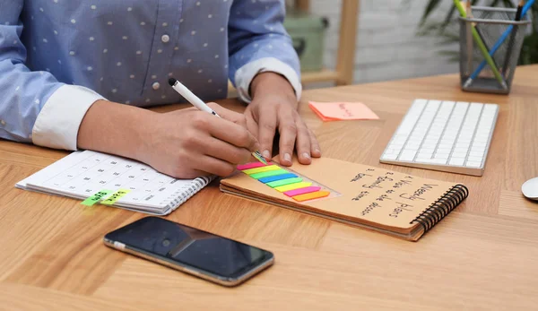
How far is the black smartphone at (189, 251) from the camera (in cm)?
59.5
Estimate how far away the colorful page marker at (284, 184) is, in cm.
76.2
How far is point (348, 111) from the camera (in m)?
1.114
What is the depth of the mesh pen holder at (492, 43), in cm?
125.9
